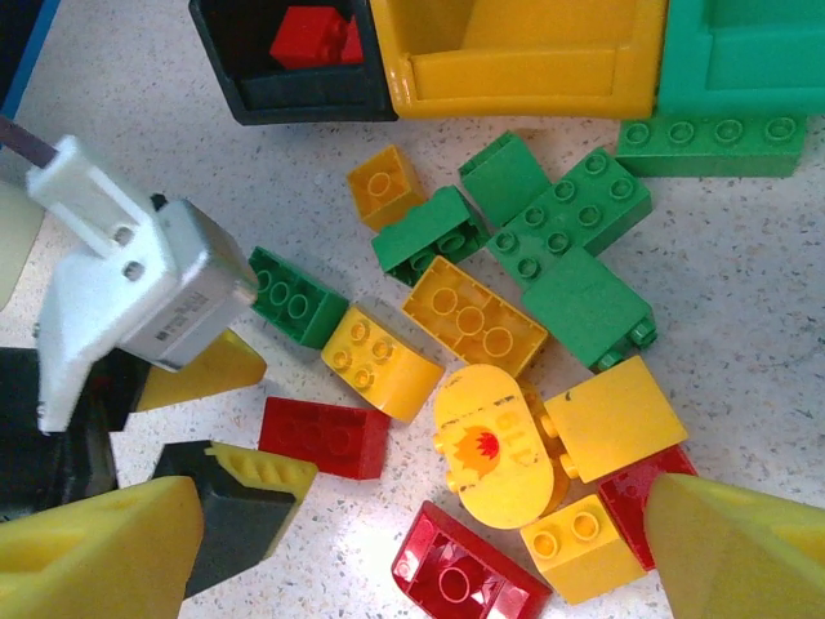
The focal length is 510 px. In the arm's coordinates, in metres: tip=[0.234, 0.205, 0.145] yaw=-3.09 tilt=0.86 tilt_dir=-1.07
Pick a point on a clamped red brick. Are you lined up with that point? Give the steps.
Clamped red brick: at (342, 439)
Where the gripper would land if it went straight down: (549, 482)
Error right in the picture ≈ -0.099 m
Error up in the picture ≈ 0.019 m
Picture right, in the arm's axes = (cos(yaw), sin(yaw)) = (cos(-3.09), sin(-3.09)) = (-0.999, -0.052)
Picture up, in the arm's axes = (-sin(yaw), cos(yaw)) = (0.052, -0.999)
Move = error right × picture right + error up × picture up = -0.099 × (-0.999, -0.052) + 0.019 × (0.052, -0.999) = (0.100, -0.014) m
New position = tip + move = (0.234, 0.205) + (0.100, -0.014) = (0.334, 0.191) m
Length of the move = √(0.100² + (-0.014)²) = 0.101 m
Lined up (within 0.02 m)? 0.101 ≥ 0.02, so no
